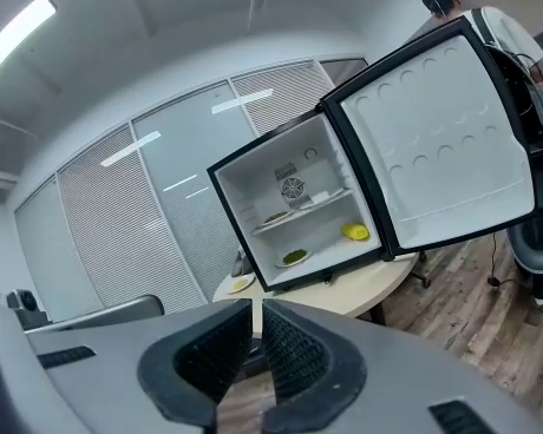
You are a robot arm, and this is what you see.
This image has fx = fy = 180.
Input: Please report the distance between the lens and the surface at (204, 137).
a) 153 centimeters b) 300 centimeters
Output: a
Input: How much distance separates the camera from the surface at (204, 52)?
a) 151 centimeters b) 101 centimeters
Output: a
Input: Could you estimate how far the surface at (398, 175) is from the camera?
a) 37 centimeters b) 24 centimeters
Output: a
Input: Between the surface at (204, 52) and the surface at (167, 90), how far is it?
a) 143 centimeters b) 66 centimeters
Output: b
